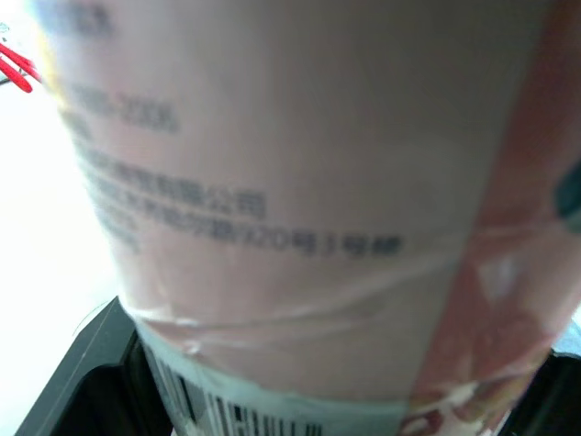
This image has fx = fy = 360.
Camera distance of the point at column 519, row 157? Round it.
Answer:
About 4cm
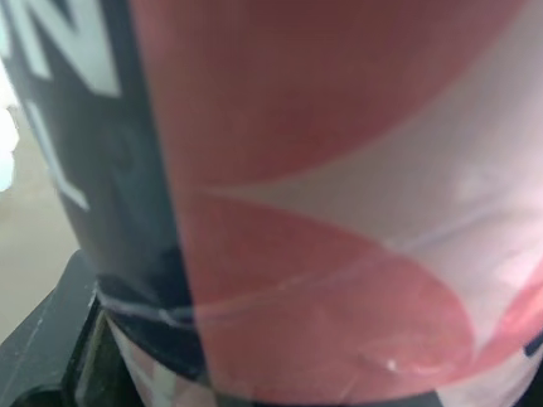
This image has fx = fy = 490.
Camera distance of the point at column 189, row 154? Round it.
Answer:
About 4cm
